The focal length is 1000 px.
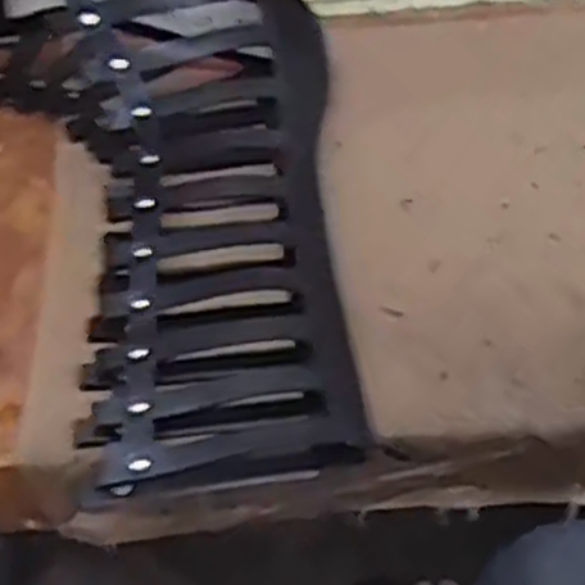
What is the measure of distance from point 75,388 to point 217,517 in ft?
0.326

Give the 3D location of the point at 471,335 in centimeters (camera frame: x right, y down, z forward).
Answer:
(8.7, 2.1, 48.2)

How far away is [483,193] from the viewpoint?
0.540 m

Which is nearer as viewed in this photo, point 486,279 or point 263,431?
point 263,431

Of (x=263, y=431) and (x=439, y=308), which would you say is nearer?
(x=263, y=431)

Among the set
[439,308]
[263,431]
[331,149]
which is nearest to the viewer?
[263,431]

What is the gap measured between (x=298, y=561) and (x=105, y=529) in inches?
25.32

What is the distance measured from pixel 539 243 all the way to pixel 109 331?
0.221m

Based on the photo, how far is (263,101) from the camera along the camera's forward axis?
1.704ft

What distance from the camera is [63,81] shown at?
60.3 centimetres

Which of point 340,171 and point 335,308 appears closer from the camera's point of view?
point 335,308

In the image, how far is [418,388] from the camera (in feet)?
1.528

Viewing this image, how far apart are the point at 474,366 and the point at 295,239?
106 mm

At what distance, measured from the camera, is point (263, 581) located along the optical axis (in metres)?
1.121

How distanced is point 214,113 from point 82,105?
110mm

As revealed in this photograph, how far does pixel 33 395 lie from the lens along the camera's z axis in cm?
48.1

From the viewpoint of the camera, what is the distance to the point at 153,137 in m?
0.519

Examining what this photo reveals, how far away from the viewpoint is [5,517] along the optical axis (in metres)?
0.505

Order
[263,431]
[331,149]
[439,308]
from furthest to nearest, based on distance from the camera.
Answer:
[331,149] → [439,308] → [263,431]

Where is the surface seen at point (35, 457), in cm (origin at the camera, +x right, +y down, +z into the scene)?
(-11.8, 7.6, 46.3)

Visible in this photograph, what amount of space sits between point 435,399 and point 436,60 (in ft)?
0.753

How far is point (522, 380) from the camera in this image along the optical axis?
46.6 cm

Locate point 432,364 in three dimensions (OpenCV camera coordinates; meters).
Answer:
(0.067, 0.034, 0.473)
